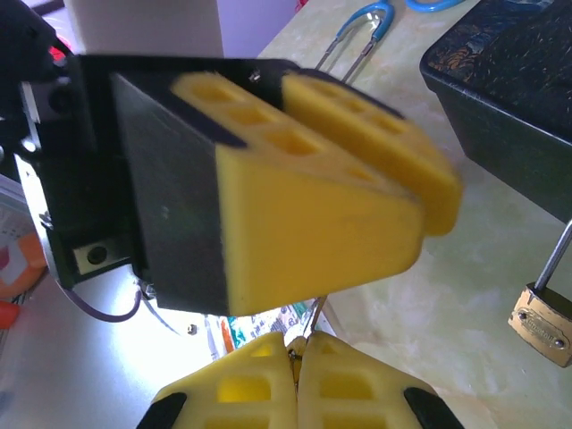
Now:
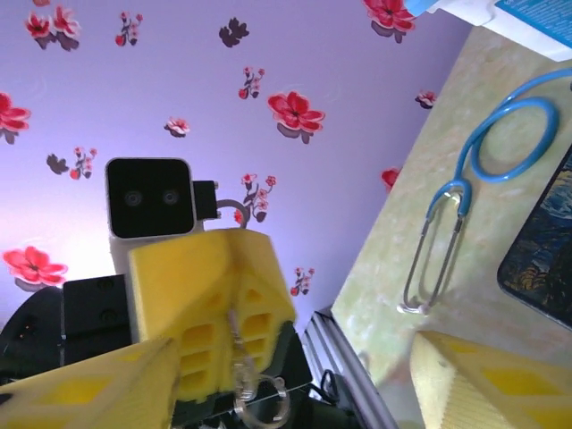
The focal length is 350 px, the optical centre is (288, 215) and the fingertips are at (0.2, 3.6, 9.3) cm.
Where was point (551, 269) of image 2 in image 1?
[485, 50]
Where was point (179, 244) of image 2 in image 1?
out of view
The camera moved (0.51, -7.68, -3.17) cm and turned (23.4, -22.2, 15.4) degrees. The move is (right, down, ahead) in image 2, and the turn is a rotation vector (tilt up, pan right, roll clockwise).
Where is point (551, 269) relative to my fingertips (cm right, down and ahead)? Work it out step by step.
Same point in image 1: (485, 50)
Lens distortion: small
Corrected for the turn = (485, 50) rotated by (-23.4, 22.2, -15.4) degrees = (622, 107)
Disparity in y = 107 - 269 = -162 px
Pixels from centre = 107 - 215 = -108 px
Depth = (focal length * move down - pixels from centre * move ahead) / disparity = (350 * (-7.68) - (-108) * (-3.17)) / (-162) = (-2688 - 342.36) / (-162) = -3030.36 / (-162) = 18.7 cm
Right of the camera ~ 14.3 cm
Down from the camera ~ 3.0 cm
Offset = (right, down, depth) - fingertips = (14.3, 3.0, 18.7) - (0.2, 3.6, 9.3) = (14.1, -0.6, 9.4) cm
Between the fingers? no
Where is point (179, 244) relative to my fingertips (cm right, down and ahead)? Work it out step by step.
Same point in image 1: out of view, so can't triangulate
Estimated depth ~ 10.3 cm
Right of the camera = (x - centre x) * depth / focal length = (179 - 288) * 10.3 / 350 = -3.2 cm
Down from the camera = (y - centre y) * depth / focal length = (244 - 215) * 10.3 / 350 = 0.9 cm
Offset = (right, down, depth) - fingertips = (-3.2, 0.9, 10.3) - (0.2, 3.6, 9.3) = (-3.4, -2.7, 1.0) cm
Between the fingers? no
